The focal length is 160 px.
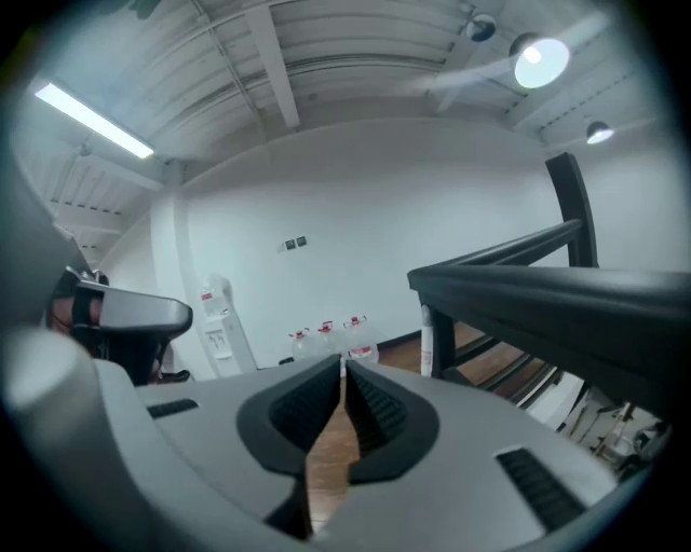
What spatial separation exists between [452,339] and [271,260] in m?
1.683

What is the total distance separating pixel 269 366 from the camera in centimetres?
166.5

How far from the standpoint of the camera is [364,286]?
1.669 meters

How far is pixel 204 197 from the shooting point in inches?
60.73

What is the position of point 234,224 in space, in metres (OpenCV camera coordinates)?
(-1.222, -0.550, 1.583)

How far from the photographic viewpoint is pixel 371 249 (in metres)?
1.656

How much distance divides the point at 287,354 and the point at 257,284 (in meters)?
0.852

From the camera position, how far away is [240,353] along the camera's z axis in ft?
4.839

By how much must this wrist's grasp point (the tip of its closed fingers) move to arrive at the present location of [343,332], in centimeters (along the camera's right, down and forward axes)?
(0.8, 52.3, 142.0)

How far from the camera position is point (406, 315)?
1704mm

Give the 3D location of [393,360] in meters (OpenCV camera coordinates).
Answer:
(0.493, 0.864, 1.460)

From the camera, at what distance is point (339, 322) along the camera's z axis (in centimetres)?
166.6

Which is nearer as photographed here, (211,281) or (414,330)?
(211,281)

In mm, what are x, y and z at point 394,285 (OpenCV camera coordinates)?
(541, 123, 1681)

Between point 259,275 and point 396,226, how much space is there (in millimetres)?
1555

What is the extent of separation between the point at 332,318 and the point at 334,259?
2.041 ft

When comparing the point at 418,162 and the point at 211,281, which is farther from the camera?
the point at 418,162

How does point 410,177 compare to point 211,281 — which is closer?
point 211,281

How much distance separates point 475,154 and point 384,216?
1842 millimetres

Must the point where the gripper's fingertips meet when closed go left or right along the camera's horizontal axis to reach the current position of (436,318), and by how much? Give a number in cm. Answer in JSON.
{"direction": "right", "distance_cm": 19.0}

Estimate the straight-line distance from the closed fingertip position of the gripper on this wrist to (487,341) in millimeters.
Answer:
452

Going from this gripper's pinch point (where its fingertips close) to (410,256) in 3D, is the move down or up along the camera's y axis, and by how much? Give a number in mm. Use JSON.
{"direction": "up", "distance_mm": 244}

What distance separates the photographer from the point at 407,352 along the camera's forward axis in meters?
1.529

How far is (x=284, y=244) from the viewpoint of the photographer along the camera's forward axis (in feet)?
5.316

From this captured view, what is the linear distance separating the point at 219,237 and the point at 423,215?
233.7 centimetres
